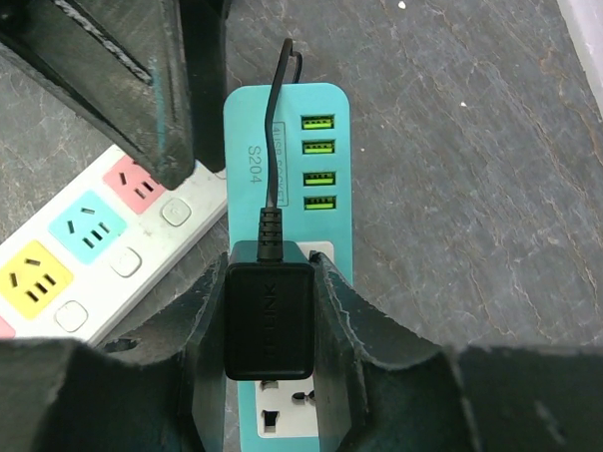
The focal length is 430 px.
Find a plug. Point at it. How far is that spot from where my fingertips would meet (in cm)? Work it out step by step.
Where the fingertips would meet: at (271, 262), depth ~ 15.0 cm
Plug: at (268, 284), depth ~ 12.2 cm
Forward = object depth - fingertip depth = 12.2 - 15.0 = -2.8 cm
Right of the fingertips ~ -0.1 cm
Down from the fingertips ~ 0.3 cm
Straight-line distance = sqrt(forward**2 + right**2 + down**2) = sqrt((-2.8)**2 + (-0.1)**2 + 0.3**2) = 2.8 cm
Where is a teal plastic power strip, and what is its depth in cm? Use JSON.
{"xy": [311, 108], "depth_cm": 16.6}
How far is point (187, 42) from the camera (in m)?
0.218
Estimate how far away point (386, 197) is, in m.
0.319
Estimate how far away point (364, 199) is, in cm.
31.6
